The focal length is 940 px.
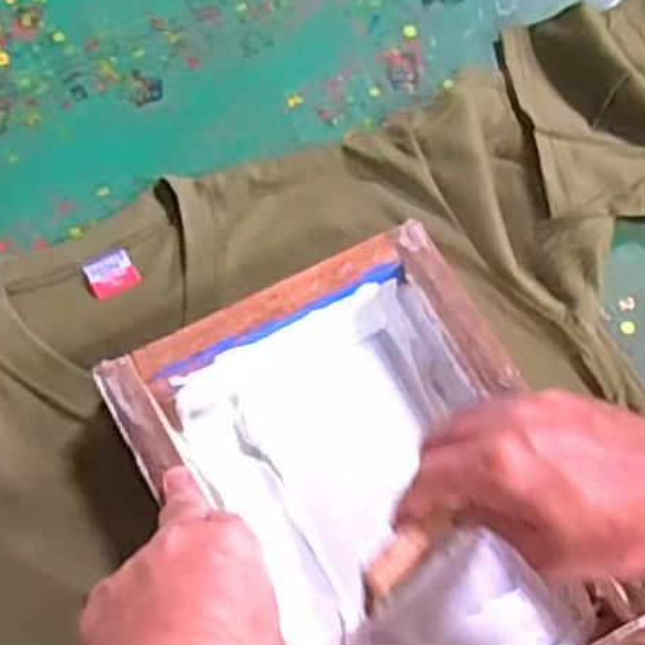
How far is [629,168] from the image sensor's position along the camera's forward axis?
626mm

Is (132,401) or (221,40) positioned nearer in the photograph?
(132,401)

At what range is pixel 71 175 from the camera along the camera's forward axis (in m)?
0.696

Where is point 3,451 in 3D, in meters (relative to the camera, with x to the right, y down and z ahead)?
(-0.194, 0.081, 0.608)

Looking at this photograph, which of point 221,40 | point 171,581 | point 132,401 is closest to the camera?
point 171,581

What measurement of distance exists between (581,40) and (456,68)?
0.093 m

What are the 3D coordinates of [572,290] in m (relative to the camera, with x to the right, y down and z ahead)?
(0.164, -0.021, 0.607)

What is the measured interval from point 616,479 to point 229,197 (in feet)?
1.184

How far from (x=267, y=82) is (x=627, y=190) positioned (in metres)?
0.274

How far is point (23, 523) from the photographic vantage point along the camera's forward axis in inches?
23.33

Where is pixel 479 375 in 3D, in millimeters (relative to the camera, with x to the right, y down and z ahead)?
(96, 33, 566)

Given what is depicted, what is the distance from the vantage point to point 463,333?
57.4cm

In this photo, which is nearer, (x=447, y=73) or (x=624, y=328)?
(x=624, y=328)

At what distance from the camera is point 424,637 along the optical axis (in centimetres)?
54.2

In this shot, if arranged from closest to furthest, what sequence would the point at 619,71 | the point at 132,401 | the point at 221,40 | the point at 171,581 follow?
the point at 171,581 < the point at 132,401 < the point at 619,71 < the point at 221,40

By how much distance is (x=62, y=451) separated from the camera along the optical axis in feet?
1.993

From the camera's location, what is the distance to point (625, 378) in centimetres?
58.8

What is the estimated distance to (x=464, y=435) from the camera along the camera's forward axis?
44.2 centimetres

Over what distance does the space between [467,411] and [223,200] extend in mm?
268

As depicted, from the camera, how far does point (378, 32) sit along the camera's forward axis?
2.380ft

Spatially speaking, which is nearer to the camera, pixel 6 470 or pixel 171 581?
pixel 171 581

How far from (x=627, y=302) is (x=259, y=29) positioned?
13.45 inches

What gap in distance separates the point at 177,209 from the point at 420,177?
0.548ft
